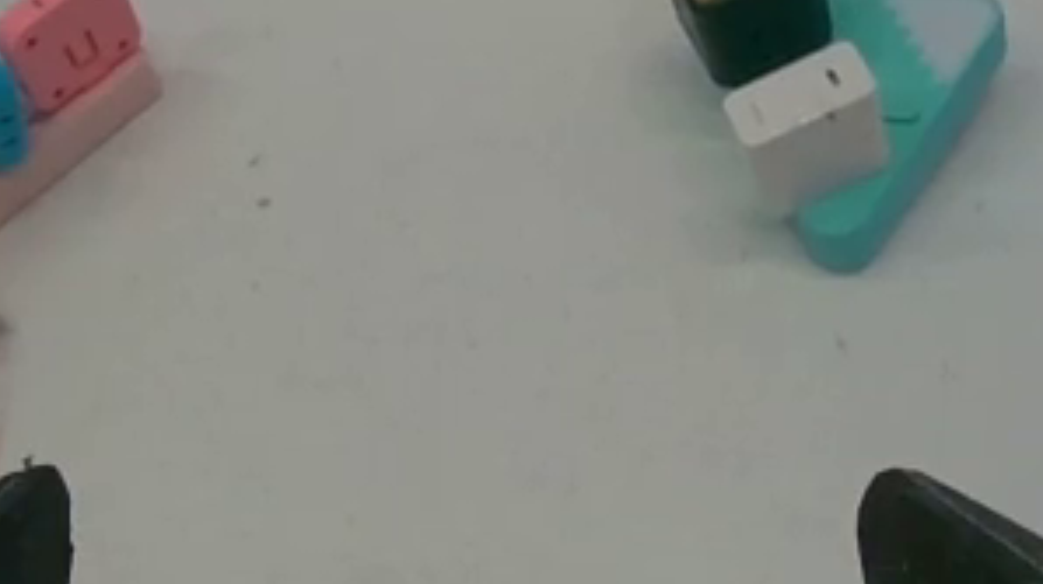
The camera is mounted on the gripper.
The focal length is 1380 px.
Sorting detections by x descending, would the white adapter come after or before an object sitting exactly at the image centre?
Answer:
before
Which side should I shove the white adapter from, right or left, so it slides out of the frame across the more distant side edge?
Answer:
right
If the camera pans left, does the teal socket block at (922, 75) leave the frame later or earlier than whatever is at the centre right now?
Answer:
earlier
